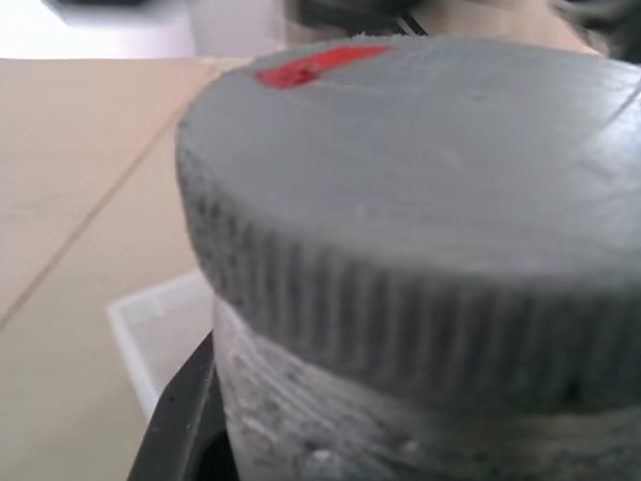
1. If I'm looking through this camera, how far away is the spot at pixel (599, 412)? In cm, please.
It's 4.8cm away.
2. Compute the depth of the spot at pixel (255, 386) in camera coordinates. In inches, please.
Close to 2.4in.
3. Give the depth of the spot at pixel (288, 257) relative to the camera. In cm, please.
The camera is 4.7cm from the spot at pixel (288, 257).
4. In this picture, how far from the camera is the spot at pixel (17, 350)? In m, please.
Approximately 0.309m.
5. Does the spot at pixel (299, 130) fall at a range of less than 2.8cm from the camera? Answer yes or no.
No.
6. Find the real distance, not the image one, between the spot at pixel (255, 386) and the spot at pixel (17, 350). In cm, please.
My estimate is 30.4cm.
